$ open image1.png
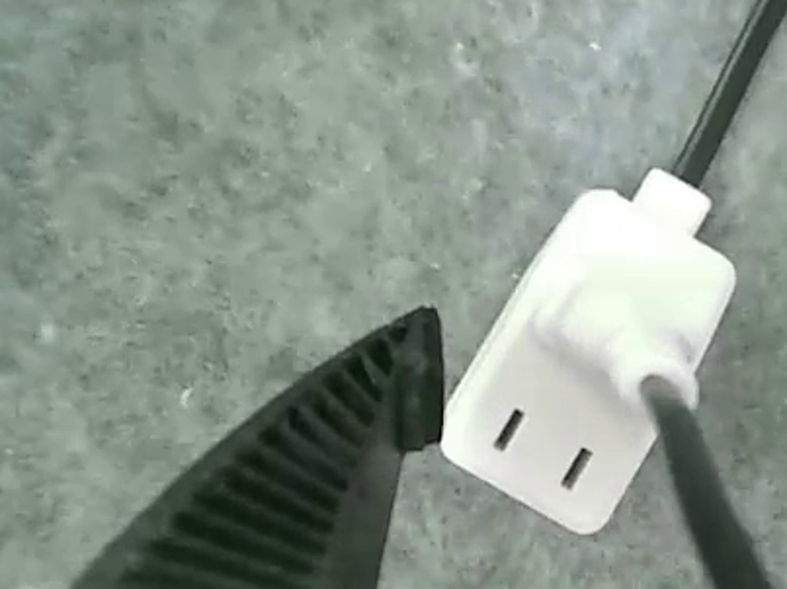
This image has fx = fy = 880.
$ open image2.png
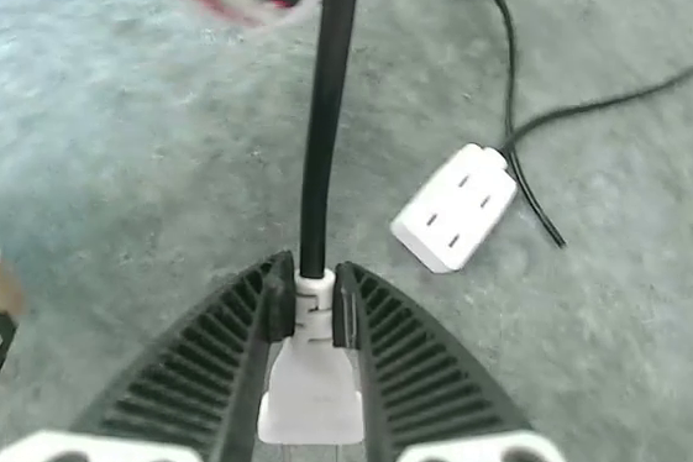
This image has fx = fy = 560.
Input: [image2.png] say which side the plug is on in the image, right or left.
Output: right
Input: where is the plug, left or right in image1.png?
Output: right
